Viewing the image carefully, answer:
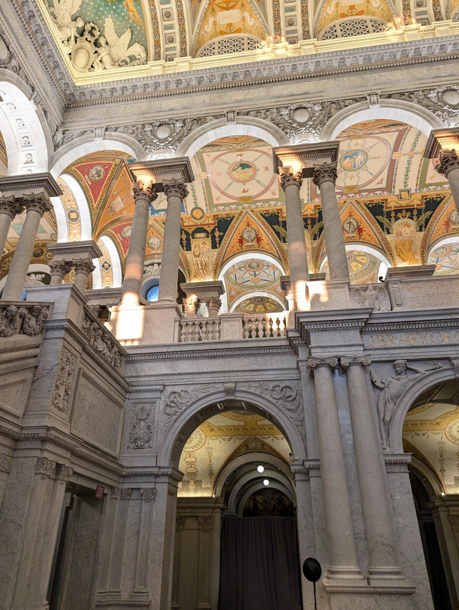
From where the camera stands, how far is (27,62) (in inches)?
449

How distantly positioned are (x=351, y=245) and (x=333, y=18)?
275 inches

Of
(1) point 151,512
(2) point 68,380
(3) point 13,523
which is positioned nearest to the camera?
(3) point 13,523

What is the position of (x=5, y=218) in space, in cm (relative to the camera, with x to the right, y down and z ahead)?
(-520, -202, 1125)

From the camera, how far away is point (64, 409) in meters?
6.24

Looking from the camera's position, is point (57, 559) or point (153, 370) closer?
point (57, 559)

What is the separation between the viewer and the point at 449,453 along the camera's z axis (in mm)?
11445

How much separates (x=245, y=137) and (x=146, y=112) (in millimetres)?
3322

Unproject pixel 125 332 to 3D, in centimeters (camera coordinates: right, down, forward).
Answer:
(-201, 52, 937)

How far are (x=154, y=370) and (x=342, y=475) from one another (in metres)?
3.78

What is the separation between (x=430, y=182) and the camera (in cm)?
1584

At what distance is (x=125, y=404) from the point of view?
8.65 meters

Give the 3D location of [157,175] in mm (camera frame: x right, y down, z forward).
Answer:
(-1714, -3076, 11492)

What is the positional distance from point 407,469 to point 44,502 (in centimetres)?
490

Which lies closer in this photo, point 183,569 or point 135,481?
point 135,481

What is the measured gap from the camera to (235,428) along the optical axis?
40.7 ft

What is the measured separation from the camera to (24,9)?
1102 cm

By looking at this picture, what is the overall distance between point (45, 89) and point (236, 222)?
739 centimetres

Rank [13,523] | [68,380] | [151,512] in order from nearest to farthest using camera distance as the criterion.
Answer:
[13,523]
[68,380]
[151,512]

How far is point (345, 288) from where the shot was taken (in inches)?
343

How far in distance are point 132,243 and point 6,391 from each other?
5.73m

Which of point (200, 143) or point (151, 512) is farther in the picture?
point (200, 143)

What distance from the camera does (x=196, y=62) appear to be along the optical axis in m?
13.4
